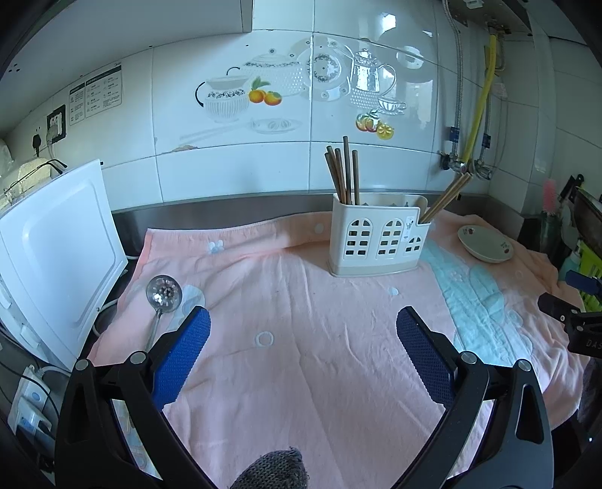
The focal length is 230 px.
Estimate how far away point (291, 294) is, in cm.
38.0
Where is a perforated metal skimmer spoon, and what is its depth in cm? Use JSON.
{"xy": [164, 292], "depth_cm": 32.3}
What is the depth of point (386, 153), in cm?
49.1
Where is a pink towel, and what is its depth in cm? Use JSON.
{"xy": [337, 389], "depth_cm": 23.5}
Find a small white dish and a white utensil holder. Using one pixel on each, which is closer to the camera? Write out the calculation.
Small white dish: pixel (488, 245), depth: about 50.9 cm
White utensil holder: pixel (377, 238), depth: about 38.9 cm
Depths: 38.9 < 50.9
Closer to the camera: white utensil holder
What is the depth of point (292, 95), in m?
0.390
